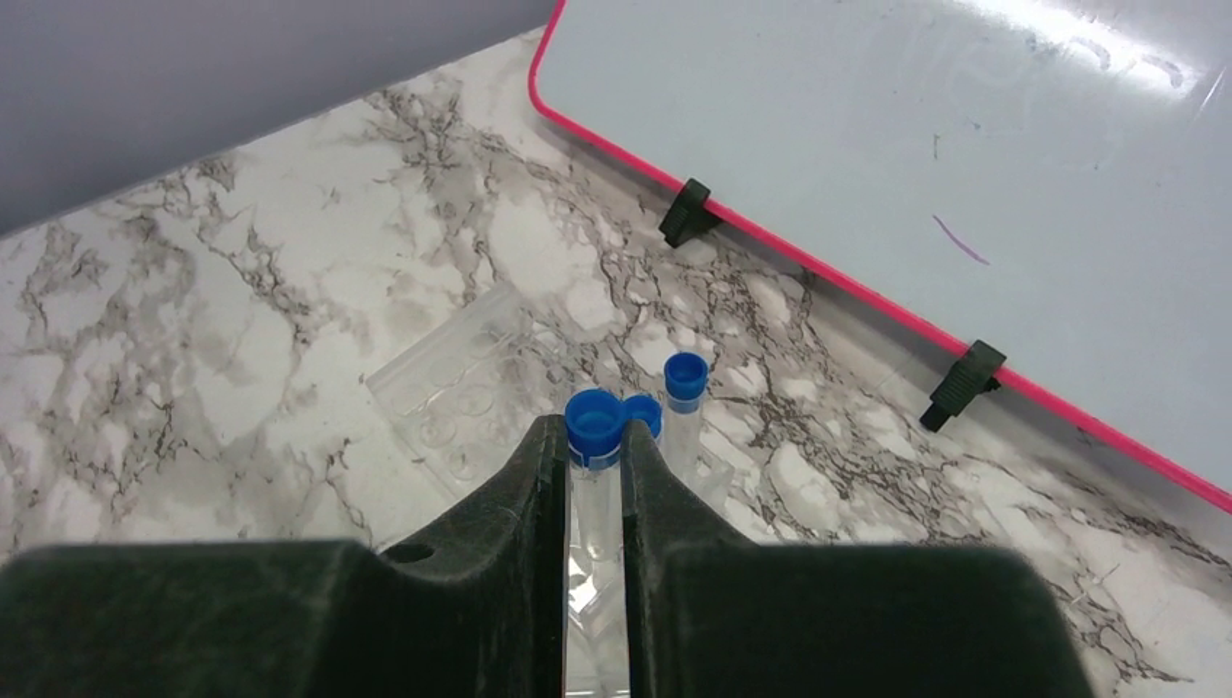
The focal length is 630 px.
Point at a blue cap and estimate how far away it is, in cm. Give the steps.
Location: (686, 371)
Edges: (686, 352), (686, 400)
Size in the image = 400 - 352 = 48 px
True size ≈ 1.5 cm
Depth = focal length × true size / size in the image = 630 × 1.5 / 48 = 19.7 cm
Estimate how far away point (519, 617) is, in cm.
6.6
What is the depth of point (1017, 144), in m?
0.25
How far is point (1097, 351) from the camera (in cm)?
23.4
